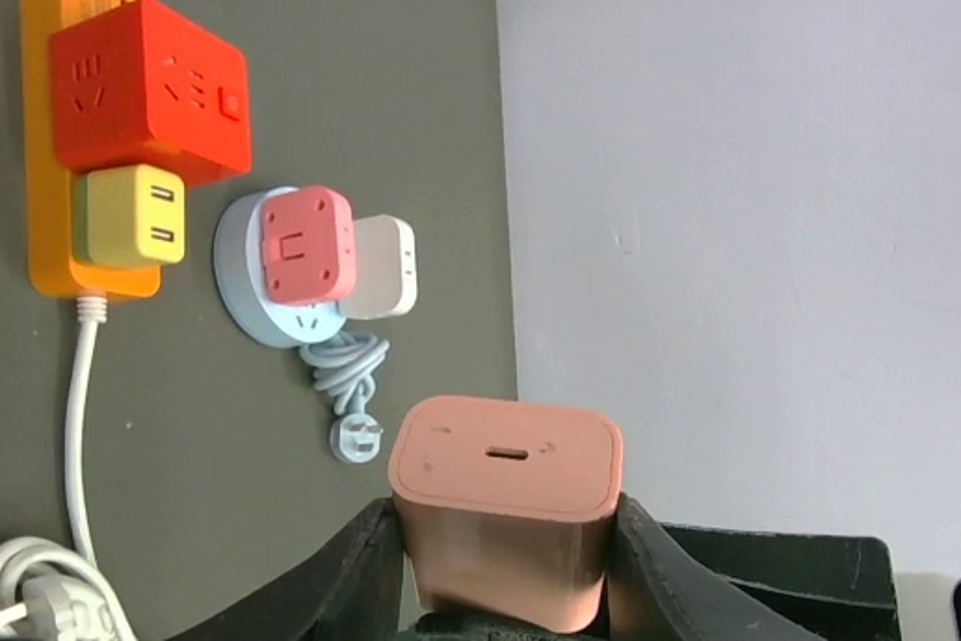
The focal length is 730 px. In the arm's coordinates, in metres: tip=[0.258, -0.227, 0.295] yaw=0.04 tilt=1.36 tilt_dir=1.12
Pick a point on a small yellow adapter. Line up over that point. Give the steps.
Small yellow adapter: pixel (127, 207)
Spot straight below the gripper: left of the image
Offset right in the image ≈ 0.054 m
Offset up in the image ≈ 0.135 m
Image right, in the arm's axes = (cos(yaw), sin(yaw)) = (cos(0.04), sin(0.04)) = (0.999, 0.040)
Image up, in the arm's axes = (-sin(yaw), cos(yaw)) = (-0.040, 0.999)
Move = offset right × image right + offset up × image up = 0.054 × (0.999, 0.040) + 0.135 × (-0.040, 0.999) = (0.049, 0.137) m
New position = tip + move = (0.258, -0.227) + (0.049, 0.137) = (0.307, -0.090) m
Length of the move = √(0.049² + 0.137²) = 0.145 m
Lined up before moving (within 0.02 m)? 0.145 ≥ 0.02, so no
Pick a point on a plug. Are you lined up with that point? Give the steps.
Plug: pixel (387, 285)
Spot straight below the gripper: left of the image
Offset right in the image ≈ 0.239 m
Offset up in the image ≈ 0.160 m
Image right, in the arm's axes = (cos(yaw), sin(yaw)) = (cos(0.04), sin(0.04)) = (0.999, 0.040)
Image up, in the arm's axes = (-sin(yaw), cos(yaw)) = (-0.040, 0.999)
Move = offset right × image right + offset up × image up = 0.239 × (0.999, 0.040) + 0.160 × (-0.040, 0.999) = (0.232, 0.169) m
New position = tip + move = (0.258, -0.227) + (0.232, 0.169) = (0.490, -0.058) m
Length of the move = √(0.232² + 0.169²) = 0.287 m
Lined up (within 0.02 m)? 0.287 ≥ 0.02, so no
